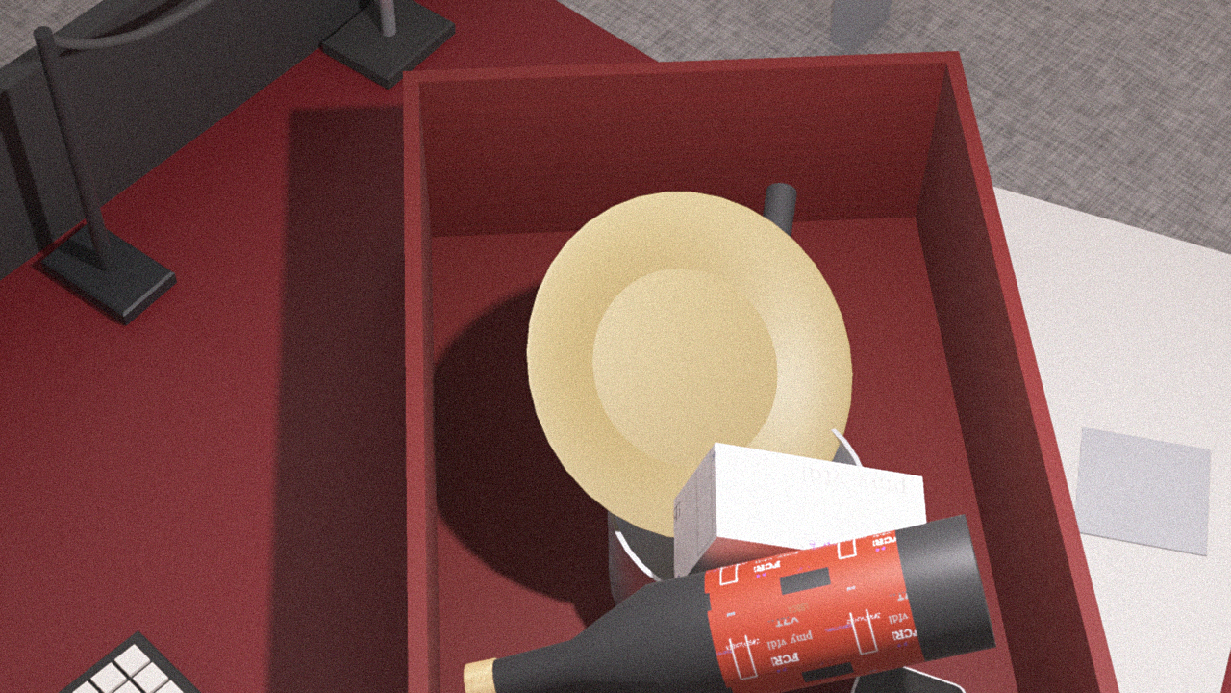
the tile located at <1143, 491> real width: 0.09 m
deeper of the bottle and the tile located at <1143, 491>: The tile
